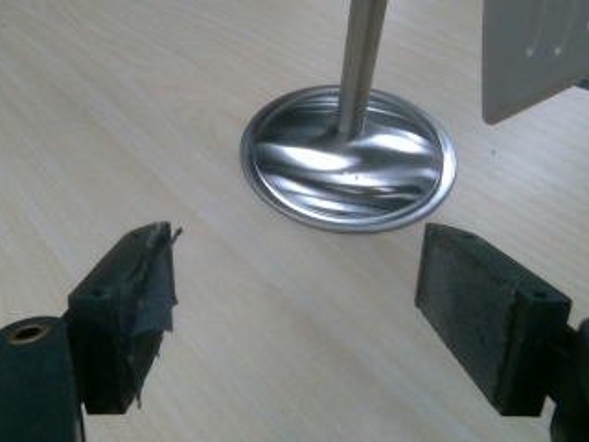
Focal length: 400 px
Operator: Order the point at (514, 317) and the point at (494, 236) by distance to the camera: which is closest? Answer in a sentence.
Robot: The point at (514, 317) is nearer.
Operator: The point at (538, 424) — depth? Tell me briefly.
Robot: 186 mm from the camera.
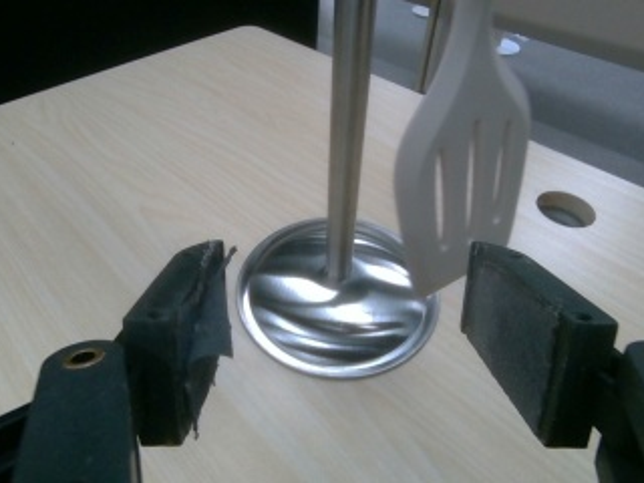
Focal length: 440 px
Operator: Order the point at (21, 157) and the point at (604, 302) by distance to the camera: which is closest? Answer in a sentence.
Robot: The point at (604, 302) is nearer.
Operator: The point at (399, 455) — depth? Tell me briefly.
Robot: 247 mm from the camera.
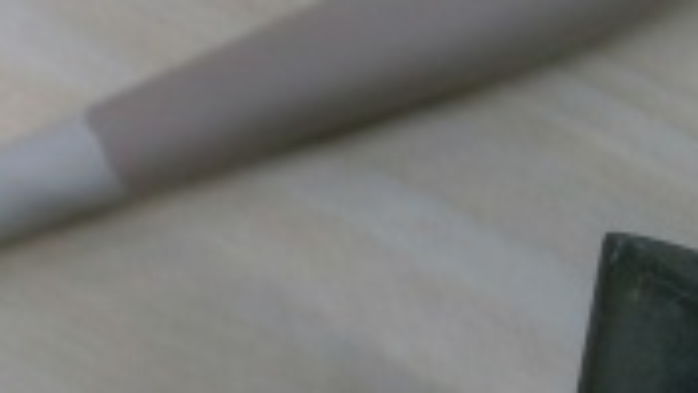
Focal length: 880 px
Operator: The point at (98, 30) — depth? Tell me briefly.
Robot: 152 mm from the camera.
